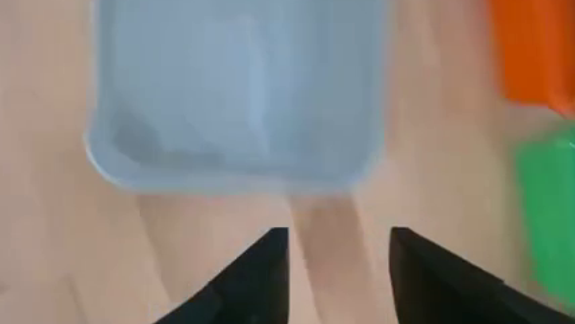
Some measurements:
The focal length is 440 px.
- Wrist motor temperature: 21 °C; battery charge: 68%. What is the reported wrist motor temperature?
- The reported wrist motor temperature is 21 °C.
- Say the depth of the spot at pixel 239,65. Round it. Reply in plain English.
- Its depth is about 28cm.
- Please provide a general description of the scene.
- The photo is a blurry view of a light wooden surface with a pale grey container at the top. Orange and green objects are partly visible along the right edge. Black parts of the gripper extend into view from the bottom.
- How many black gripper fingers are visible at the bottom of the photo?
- Two gripper fingers.
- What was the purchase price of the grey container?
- The price of the grey container cannot be determined from the photo.
